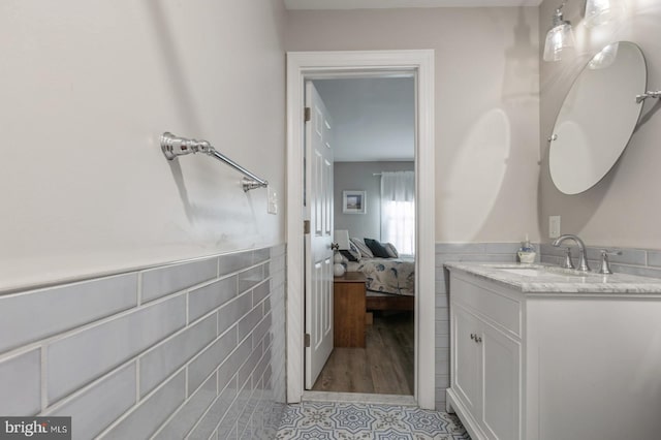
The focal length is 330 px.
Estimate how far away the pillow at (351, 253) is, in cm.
427.7
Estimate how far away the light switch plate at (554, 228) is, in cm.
179.2
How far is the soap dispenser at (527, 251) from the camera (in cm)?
185.4
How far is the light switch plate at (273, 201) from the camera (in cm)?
158.5
